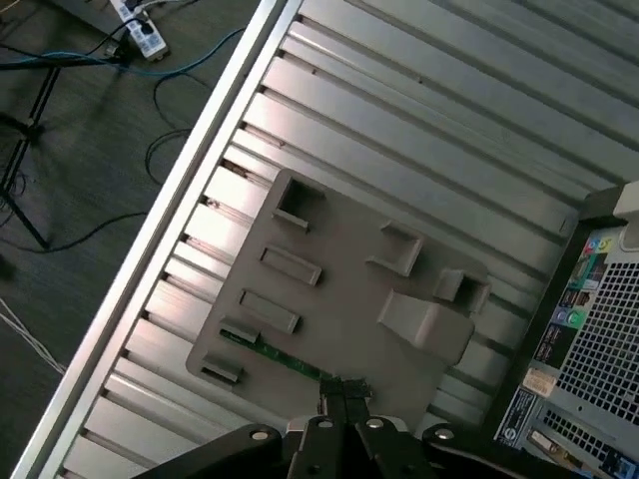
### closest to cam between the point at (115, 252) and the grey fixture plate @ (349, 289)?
grey fixture plate @ (349, 289)

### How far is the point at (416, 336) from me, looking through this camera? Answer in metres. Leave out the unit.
0.229

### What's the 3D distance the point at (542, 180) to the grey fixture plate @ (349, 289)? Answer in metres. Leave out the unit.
0.216

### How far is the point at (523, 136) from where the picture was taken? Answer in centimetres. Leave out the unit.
38.2

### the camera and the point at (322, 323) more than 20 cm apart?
Yes

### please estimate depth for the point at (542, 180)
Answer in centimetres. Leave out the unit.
38.1

